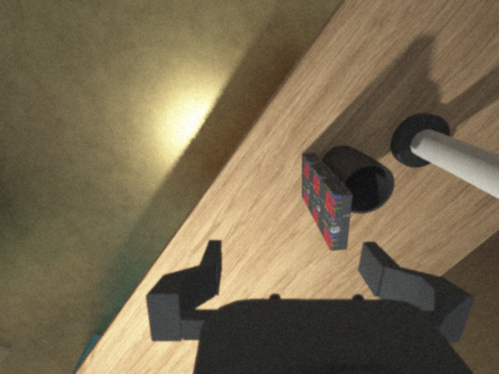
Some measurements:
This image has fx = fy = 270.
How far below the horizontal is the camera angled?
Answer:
64°
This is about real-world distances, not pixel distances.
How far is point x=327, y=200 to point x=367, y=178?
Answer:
136 mm
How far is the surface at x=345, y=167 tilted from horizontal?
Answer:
89°
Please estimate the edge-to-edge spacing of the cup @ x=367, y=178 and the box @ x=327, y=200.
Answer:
6 mm
